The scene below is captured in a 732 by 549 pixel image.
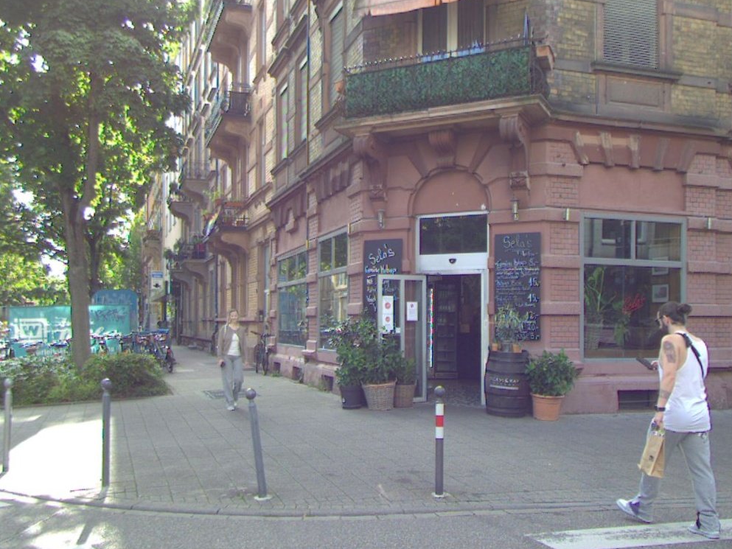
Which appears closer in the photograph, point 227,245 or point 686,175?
point 686,175

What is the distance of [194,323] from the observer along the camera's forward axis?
37.5m

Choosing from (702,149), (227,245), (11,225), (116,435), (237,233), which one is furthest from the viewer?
(11,225)

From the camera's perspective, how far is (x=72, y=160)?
1461 centimetres

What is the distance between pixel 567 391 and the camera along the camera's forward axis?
1139cm

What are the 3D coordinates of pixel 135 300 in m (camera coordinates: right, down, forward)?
(-11.57, 1.25, 35.68)

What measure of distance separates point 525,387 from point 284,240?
925cm

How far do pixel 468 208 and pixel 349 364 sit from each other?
3.16 metres

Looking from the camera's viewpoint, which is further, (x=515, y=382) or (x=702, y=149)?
(x=702, y=149)

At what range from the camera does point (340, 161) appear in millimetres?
13761

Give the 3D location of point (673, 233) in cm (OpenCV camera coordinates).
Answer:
(511, -64, 1248)

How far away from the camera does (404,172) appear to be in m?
12.5

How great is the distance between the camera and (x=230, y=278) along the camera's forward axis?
26.5m

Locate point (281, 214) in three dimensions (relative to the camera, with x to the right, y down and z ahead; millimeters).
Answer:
(-2203, -1458, 18670)

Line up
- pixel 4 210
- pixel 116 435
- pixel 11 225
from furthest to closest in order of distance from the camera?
pixel 4 210 → pixel 11 225 → pixel 116 435

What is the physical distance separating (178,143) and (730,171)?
9472mm

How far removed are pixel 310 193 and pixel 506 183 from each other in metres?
5.29

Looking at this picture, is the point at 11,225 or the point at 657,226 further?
the point at 11,225

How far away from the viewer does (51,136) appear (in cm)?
1473

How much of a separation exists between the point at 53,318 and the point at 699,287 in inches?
670

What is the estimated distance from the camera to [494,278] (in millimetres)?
11592

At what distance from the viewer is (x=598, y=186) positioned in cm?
1197

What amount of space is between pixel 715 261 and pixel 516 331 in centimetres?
399
